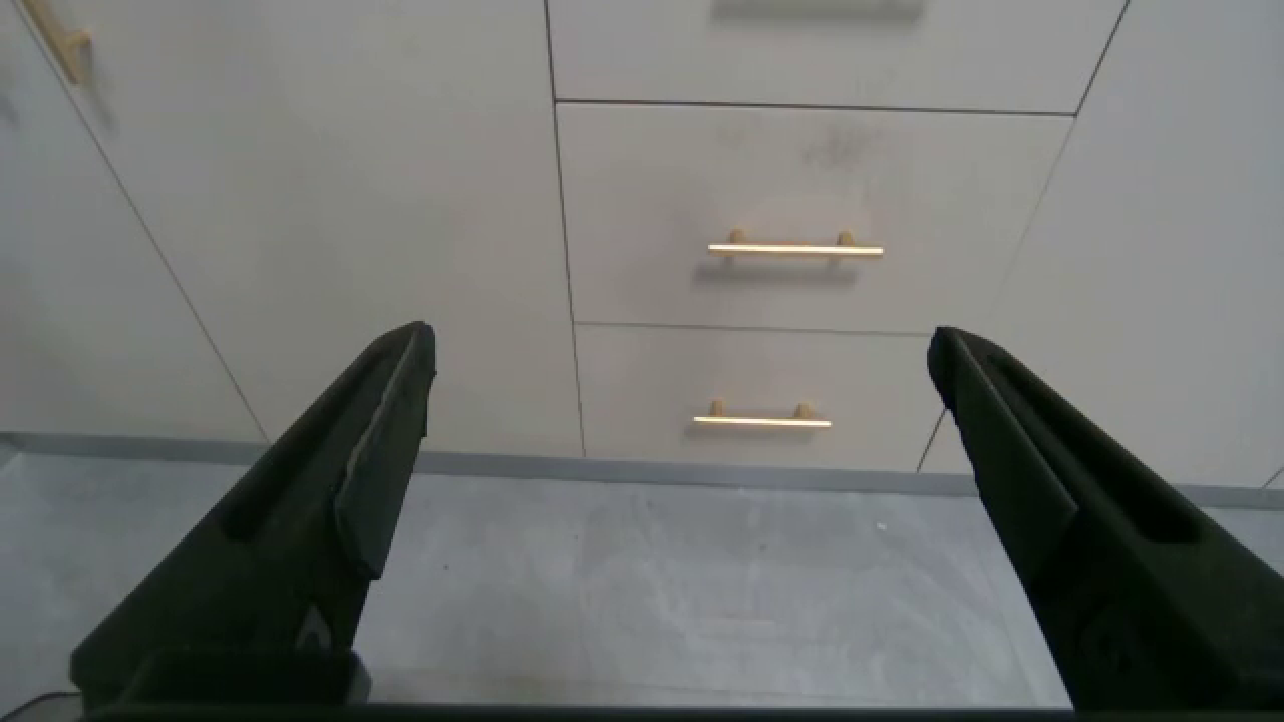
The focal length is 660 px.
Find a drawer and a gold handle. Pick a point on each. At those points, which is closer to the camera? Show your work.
Drawer: pixel (679, 173), depth: about 54.7 cm
Gold handle: pixel (65, 41), depth: about 49.5 cm
Comparison: 49.5 < 54.7
Closer: gold handle
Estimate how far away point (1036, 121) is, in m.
0.505
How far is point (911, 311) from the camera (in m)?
0.629
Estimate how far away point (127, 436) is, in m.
0.828
